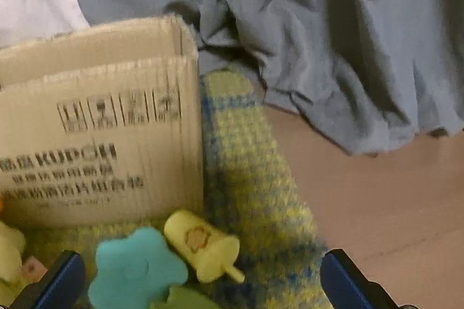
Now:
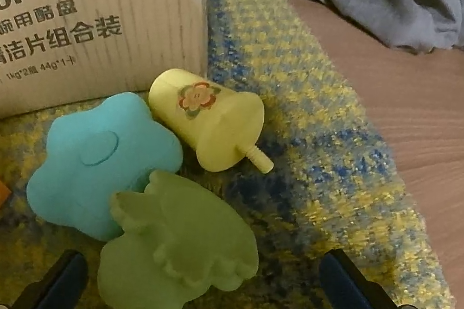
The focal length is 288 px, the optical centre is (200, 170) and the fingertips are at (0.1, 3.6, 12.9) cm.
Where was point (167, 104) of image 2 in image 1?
[177, 239]
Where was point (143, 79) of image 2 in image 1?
[158, 212]
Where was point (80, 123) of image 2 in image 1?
[120, 249]
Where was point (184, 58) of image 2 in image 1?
[187, 199]
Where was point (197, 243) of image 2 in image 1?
out of view
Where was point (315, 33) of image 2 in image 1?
[287, 153]
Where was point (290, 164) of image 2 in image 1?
[256, 274]
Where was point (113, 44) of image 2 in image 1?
[138, 192]
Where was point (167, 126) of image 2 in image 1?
[177, 253]
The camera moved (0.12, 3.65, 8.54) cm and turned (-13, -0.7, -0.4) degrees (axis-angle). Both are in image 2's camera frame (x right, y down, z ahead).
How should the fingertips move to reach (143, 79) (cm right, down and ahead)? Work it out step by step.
Match in image 1: (158, 212)
Lens distortion: too large to triangulate
Depth by eye ≈ 17.3 cm
Right of the camera ≈ -3.6 cm
Down from the camera ≈ -5.7 cm
Offset = (right, down, depth) − fingertips = (-3.6, -5.7, 17.3) − (0.1, 3.6, 12.9) = (-3.7, -9.3, 4.4) cm
Between the fingers? no
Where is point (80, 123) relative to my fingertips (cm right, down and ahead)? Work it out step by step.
Match in image 1: (120, 249)
Lens distortion: too large to triangulate
Depth by eye ≈ 13.8 cm
Right of the camera ≈ -6.1 cm
Down from the camera ≈ -2.4 cm
Offset = (right, down, depth) − fingertips = (-6.1, -2.4, 13.8) − (0.1, 3.6, 12.9) = (-6.2, -6.0, 0.9) cm
Between the fingers? no
